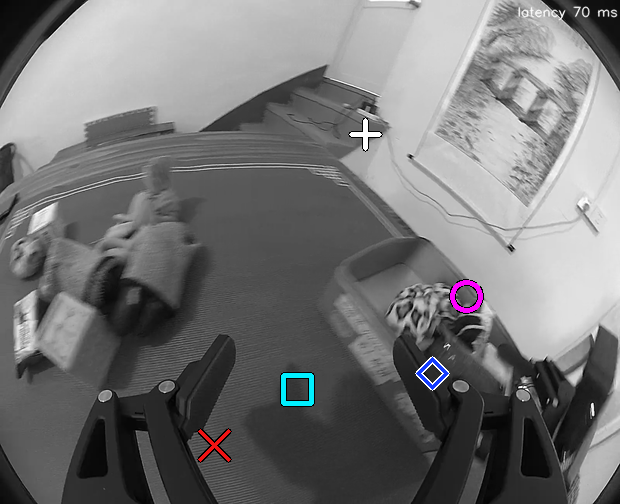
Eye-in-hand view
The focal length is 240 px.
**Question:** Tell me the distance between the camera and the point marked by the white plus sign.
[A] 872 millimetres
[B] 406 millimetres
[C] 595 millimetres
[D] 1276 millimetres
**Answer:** [D]

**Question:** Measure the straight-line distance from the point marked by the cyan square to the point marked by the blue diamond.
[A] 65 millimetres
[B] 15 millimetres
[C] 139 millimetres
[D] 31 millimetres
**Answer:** [C]

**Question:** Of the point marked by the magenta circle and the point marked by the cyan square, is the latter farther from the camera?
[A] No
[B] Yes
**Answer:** [A]

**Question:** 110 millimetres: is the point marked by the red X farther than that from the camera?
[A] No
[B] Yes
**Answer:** [B]

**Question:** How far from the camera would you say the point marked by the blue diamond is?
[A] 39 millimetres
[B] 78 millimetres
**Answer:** [B]

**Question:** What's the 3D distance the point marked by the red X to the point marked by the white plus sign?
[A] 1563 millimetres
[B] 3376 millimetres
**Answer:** [A]

